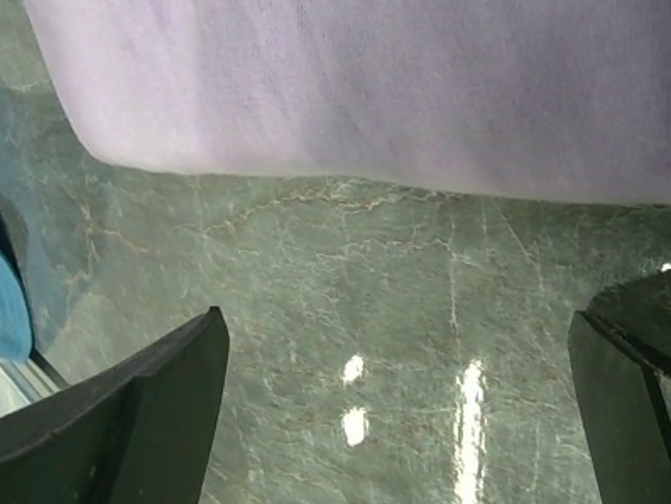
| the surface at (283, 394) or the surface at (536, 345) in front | The surface at (536, 345) |
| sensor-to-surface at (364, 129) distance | 13 centimeters |
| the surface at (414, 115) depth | 12 centimeters |
